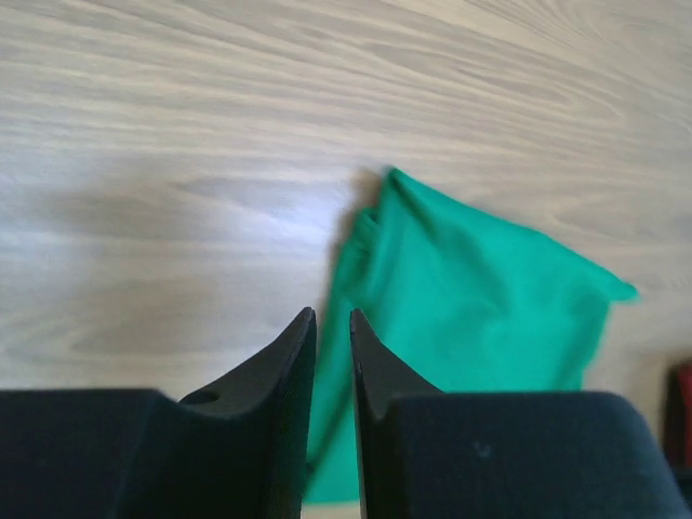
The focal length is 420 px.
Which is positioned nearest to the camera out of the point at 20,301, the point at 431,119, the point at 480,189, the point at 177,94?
the point at 20,301

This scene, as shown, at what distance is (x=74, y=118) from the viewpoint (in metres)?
0.19

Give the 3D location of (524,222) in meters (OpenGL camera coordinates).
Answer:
(0.142, 0.034, -0.341)

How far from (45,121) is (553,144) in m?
0.35

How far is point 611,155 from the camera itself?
1.286ft

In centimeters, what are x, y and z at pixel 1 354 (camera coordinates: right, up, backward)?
(-15.1, -3.9, -18.2)

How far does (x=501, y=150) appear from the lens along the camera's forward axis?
1.049ft

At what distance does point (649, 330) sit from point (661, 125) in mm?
217

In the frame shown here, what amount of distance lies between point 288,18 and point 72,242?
0.525 ft

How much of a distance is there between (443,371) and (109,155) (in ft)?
0.75

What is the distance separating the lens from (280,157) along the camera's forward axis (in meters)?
0.23

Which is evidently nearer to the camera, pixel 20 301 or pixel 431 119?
pixel 20 301

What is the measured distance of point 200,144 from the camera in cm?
21.4

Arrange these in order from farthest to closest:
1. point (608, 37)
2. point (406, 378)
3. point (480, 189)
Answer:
1. point (608, 37)
2. point (480, 189)
3. point (406, 378)

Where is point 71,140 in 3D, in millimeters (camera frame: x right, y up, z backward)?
(-124, 56, -187)

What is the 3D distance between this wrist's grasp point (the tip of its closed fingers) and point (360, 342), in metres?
0.04

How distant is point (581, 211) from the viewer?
376 millimetres

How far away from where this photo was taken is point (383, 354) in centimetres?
10.2

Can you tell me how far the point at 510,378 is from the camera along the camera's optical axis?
32.1 centimetres

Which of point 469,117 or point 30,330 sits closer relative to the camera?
point 30,330

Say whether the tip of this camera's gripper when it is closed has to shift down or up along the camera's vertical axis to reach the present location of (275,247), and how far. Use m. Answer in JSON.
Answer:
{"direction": "up", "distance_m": 0.029}

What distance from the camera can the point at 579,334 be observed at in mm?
353

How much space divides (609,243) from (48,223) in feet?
1.45

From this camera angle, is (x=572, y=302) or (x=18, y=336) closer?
(x=18, y=336)

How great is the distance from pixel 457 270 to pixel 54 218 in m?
0.22

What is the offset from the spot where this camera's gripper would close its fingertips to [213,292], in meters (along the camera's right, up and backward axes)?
(-0.065, 0.004, -0.075)

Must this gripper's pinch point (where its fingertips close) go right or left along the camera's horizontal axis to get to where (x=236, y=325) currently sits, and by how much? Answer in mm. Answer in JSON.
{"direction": "left", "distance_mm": 55}
